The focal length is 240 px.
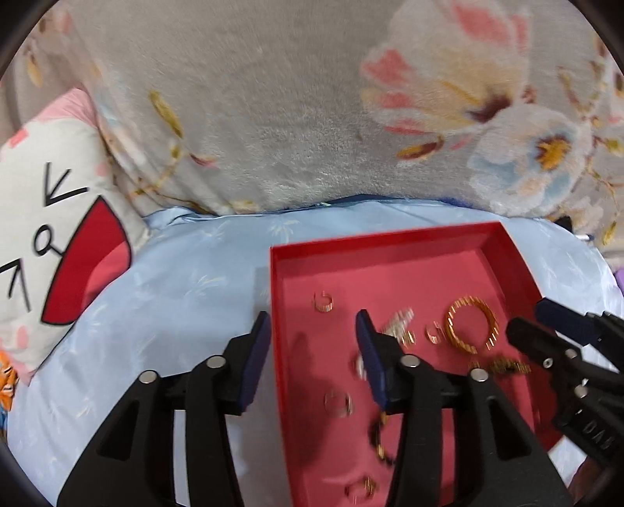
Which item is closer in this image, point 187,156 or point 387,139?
point 387,139

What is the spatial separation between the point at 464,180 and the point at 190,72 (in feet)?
1.122

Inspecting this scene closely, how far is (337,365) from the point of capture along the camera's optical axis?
17.8 cm

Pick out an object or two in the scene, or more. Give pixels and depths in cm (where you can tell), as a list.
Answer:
- silver chain [400, 324]
- cushion [176, 293]: 23.1 cm
- gold bangle [470, 326]
- shallow red tray [390, 238]: 20.2 cm
- white cartoon pillow [59, 234]
- grey floral blanket [293, 117]: 21.7 cm

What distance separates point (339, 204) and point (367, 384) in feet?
0.717

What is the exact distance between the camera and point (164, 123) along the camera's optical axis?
0.712 feet

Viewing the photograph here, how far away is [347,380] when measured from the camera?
0.170 meters

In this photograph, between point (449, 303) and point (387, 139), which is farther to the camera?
point (387, 139)

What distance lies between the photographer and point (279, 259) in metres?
0.205

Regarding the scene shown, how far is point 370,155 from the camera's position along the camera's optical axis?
249 mm

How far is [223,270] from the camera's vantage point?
0.248 metres

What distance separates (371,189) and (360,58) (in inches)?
6.63

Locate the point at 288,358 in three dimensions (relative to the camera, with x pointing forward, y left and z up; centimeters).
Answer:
(18.2, 1.9, -8.5)

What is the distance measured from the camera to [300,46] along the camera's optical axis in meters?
0.151

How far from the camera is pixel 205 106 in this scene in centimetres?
20.3

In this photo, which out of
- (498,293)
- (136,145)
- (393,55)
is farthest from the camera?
(136,145)

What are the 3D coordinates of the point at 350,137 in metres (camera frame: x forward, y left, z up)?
(0.233, -0.040, 0.124)

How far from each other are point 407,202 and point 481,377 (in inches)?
10.45
